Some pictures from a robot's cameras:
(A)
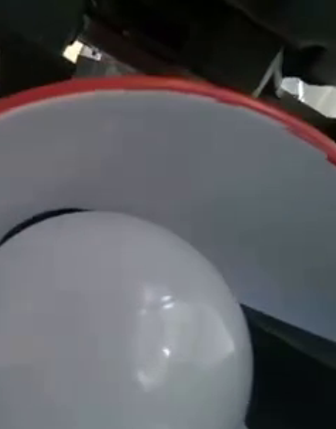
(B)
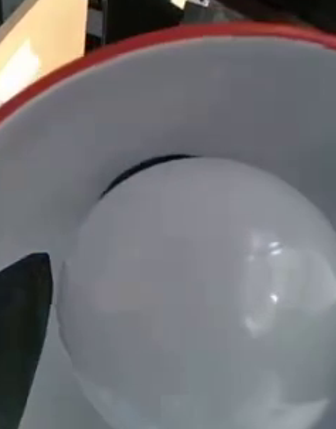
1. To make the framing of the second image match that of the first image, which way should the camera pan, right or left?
Right
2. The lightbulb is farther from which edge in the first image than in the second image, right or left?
Right
